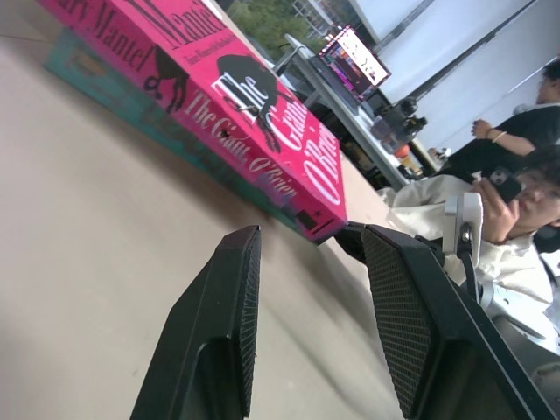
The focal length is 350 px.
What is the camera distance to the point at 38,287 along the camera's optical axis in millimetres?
130

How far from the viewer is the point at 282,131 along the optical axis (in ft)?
0.836

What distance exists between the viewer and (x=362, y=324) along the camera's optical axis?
306mm

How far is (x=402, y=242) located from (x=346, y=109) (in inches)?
54.12

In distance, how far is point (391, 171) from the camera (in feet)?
4.372

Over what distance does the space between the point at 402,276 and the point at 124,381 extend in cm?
11.8

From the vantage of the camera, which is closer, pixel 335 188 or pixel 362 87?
pixel 335 188

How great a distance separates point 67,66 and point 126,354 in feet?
0.575

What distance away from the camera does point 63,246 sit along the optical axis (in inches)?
5.80

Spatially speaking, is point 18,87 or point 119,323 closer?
point 119,323

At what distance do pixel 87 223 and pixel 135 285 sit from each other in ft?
0.123

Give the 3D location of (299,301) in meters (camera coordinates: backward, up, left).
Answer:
(-0.255, -0.066, -0.014)

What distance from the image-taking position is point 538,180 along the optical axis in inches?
34.47

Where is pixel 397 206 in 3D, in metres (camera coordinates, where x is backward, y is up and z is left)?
(-1.063, 0.017, -0.361)

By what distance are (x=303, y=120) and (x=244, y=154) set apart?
11.4 centimetres

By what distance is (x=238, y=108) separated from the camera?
0.718ft

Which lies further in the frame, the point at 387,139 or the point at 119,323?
the point at 387,139

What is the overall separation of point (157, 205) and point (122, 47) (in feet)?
0.293

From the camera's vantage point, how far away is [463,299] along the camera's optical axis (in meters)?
0.065

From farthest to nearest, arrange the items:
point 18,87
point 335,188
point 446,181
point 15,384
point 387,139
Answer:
point 387,139 → point 446,181 → point 335,188 → point 18,87 → point 15,384

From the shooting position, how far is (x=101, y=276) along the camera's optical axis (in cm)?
15.2

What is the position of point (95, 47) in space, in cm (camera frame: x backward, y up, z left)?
(-18.6, 9.0, 10.1)

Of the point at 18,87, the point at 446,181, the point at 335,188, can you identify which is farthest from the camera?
the point at 446,181
